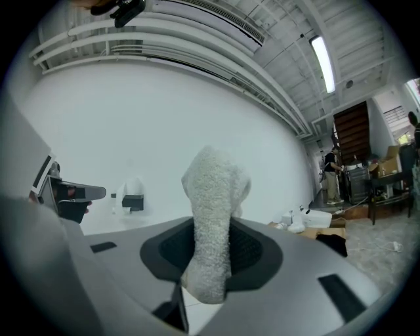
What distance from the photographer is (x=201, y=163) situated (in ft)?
0.341

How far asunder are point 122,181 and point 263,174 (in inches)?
52.49

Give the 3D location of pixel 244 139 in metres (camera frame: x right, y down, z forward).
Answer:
(0.382, -0.339, 1.092)

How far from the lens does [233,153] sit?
3.142 feet

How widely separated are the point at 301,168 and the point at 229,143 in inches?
97.42

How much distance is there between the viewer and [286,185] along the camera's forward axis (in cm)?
141.4

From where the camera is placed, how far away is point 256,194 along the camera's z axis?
3.306 ft

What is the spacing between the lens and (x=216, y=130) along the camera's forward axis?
912 millimetres

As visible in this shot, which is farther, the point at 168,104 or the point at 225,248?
the point at 168,104

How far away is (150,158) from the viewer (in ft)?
1.939

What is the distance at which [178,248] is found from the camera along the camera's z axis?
0.218ft

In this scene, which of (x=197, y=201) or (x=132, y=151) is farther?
(x=132, y=151)

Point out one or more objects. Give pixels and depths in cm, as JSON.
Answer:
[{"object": "cloth", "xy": [213, 216], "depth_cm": 8.8}]

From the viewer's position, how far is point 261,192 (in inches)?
41.26

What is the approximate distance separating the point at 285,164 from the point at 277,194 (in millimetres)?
670

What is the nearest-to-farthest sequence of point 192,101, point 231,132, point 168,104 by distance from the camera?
point 168,104
point 192,101
point 231,132

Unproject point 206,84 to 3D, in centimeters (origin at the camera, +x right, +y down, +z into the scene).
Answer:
(-6.3, -104.1, 100.4)

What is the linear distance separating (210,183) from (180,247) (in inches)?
2.50
